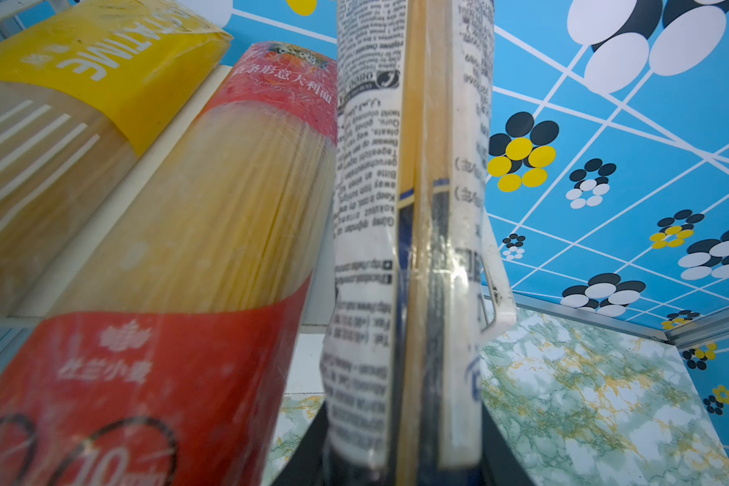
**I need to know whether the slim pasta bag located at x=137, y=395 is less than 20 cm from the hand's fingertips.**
Yes.

